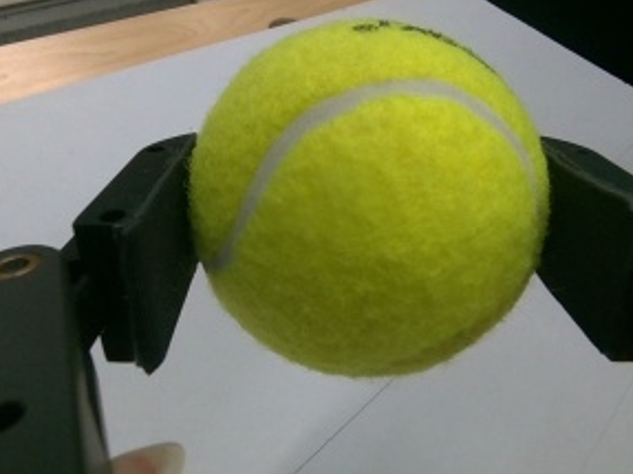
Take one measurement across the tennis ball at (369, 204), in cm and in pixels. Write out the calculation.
Actual span ≈ 5.4 cm
Opposite edges: (369, 20), (369, 375)
Apparent span = 375 − 20 = 355 px
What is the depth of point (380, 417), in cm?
23.0
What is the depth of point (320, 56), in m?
0.066
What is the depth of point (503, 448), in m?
0.233
